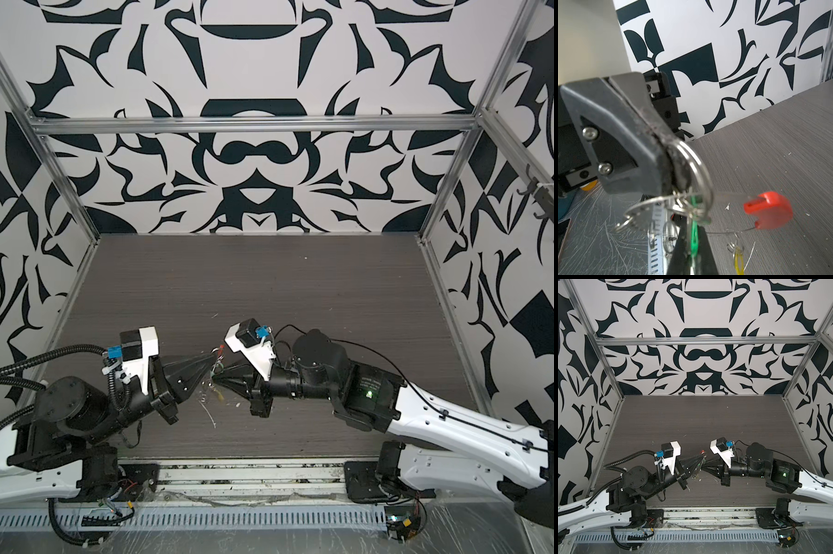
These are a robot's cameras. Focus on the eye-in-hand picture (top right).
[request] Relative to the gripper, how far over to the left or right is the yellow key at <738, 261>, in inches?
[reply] 4.0 in right.
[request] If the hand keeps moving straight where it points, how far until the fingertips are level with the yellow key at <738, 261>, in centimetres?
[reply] About 13.1 cm.
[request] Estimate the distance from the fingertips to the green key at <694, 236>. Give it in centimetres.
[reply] About 1.4 cm.
